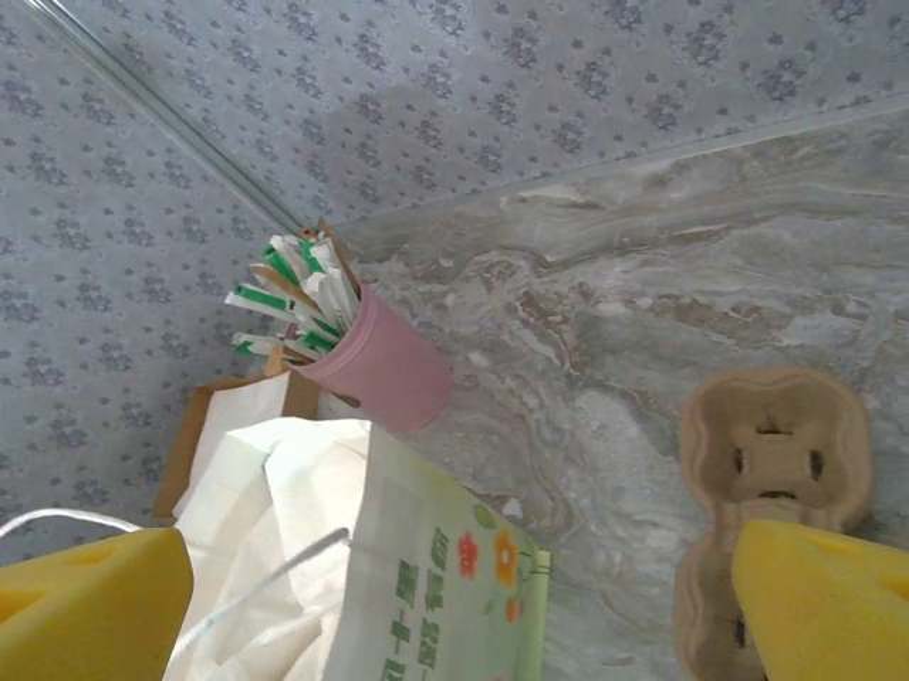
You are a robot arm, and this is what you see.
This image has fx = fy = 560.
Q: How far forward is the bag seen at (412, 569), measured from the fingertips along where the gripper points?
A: 0.132 metres
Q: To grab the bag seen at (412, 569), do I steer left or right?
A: Left
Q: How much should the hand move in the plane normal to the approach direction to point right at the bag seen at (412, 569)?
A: Left by 0.022 metres, then down by 0.150 metres
